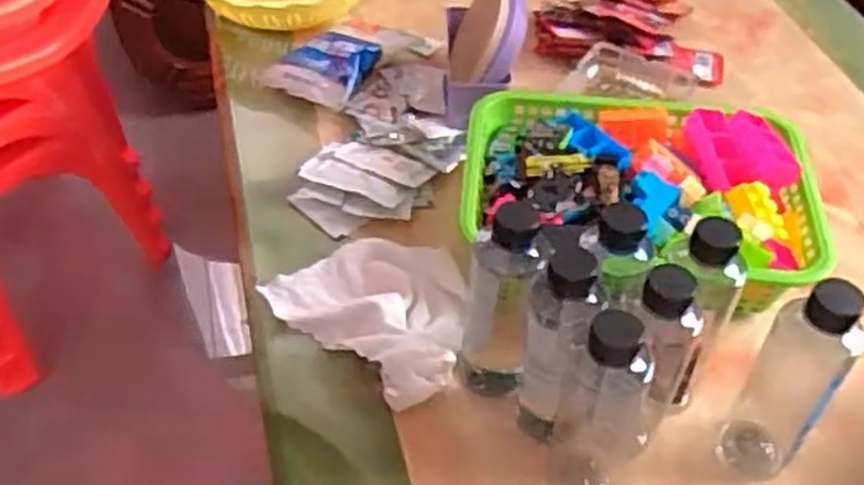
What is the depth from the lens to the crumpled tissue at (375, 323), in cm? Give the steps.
Edges: (257, 290), (466, 290)
True span parallel to the image plane ≈ 17.8 cm
Span in the image = 466 − 257 = 209 px
Focal length ≈ 870 px
Depth = focal length × true span ÷ span in the image = 870 × 17.8 ÷ 209 = 74.1 cm
